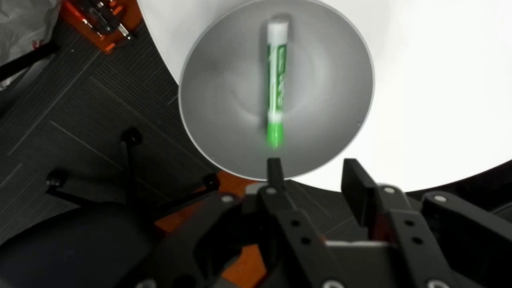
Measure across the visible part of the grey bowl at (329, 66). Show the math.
Actual span ≈ 17.4 cm
Edges: (179, 90), (373, 90)
Span in pixels = 373 − 179 = 194 px
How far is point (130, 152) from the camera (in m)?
1.134
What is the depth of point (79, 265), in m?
0.903
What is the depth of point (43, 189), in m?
1.313
